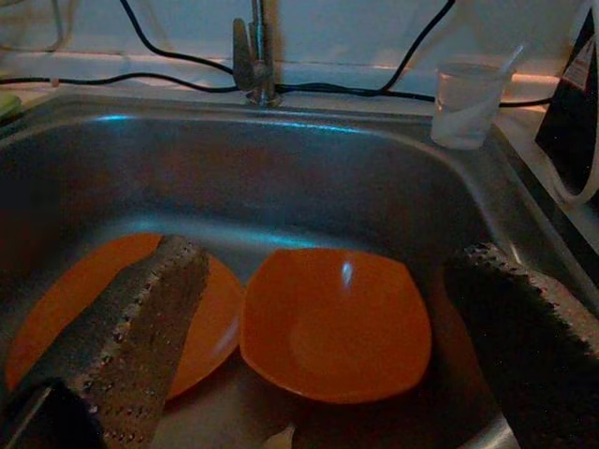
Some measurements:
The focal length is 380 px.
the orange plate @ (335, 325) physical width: 17.9 centimeters
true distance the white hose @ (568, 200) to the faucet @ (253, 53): 32.4 centimeters
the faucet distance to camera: 40.2 centimeters
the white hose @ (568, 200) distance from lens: 28.2 centimeters
